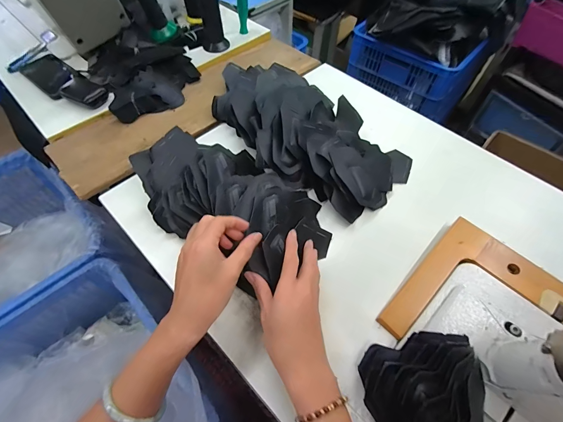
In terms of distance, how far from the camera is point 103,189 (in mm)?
468

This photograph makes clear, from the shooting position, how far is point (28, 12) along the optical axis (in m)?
0.83

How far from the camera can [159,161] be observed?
16.36 inches

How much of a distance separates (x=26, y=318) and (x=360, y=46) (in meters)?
1.33

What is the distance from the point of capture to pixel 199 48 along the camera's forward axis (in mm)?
699

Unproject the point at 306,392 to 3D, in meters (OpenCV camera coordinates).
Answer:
(0.021, 0.158, 0.258)

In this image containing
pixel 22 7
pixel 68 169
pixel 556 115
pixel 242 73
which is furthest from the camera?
pixel 556 115

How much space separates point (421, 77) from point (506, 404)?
3.662ft

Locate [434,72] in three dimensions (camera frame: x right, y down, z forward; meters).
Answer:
(0.557, -0.504, 1.076)

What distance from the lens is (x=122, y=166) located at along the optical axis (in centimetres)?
48.9

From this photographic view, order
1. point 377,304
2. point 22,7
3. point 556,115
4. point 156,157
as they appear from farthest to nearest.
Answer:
point 556,115
point 22,7
point 156,157
point 377,304

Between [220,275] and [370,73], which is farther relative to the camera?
[370,73]

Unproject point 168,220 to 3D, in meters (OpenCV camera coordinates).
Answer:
(-0.157, 0.013, 0.411)

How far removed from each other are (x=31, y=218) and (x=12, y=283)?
0.613ft

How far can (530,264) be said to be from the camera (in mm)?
369

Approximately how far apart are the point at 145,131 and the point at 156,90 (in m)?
0.11

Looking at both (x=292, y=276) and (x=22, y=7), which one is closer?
(x=292, y=276)

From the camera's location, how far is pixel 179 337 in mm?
270

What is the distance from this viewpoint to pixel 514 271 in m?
0.37

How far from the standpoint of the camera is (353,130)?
51.1 cm

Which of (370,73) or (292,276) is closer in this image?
(292,276)

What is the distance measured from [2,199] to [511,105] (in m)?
1.82

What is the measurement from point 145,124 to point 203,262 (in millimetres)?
381
